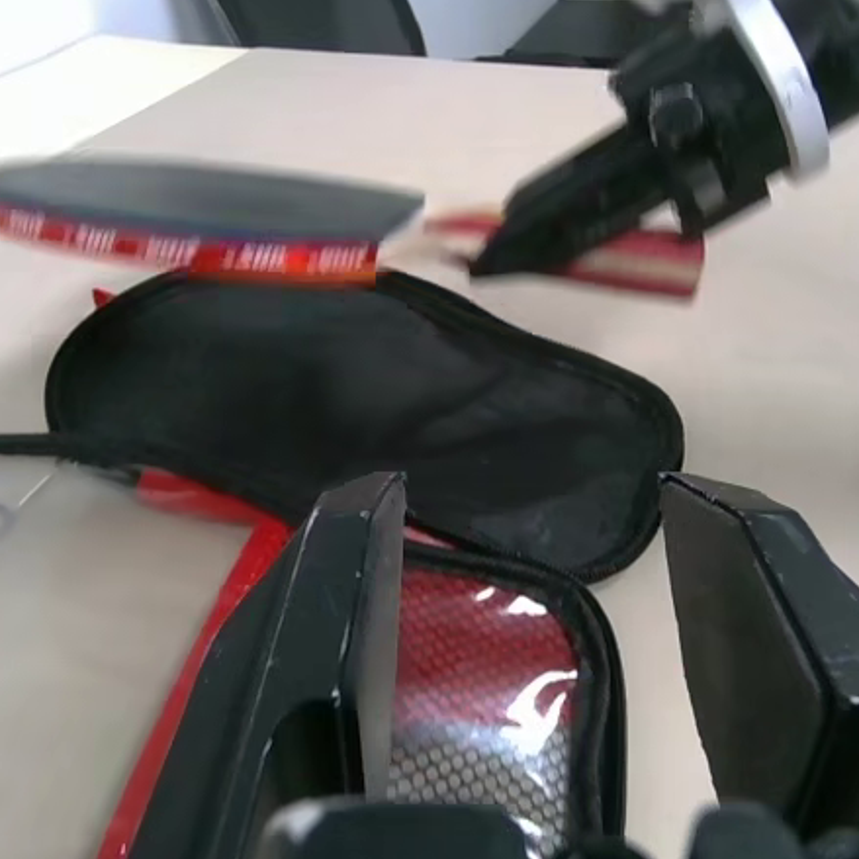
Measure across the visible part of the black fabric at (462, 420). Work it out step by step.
True span ~ 27.0 cm
Edges: (71, 336), (678, 467)
Span in pixels = sqrt((678 - 71)**2 + (467 - 336)**2) = 621 px
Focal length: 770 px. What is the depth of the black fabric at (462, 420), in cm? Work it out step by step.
Depth = focal length * true span / span in pixels = 770 * 27.0 / 621 = 33.5 cm
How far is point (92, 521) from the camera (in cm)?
27.7
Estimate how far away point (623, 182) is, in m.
0.232
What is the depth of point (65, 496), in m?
0.287
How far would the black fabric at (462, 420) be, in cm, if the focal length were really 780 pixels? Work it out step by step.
Depth = focal length * true span / span in pixels = 780 * 27.0 / 621 = 33.9 cm
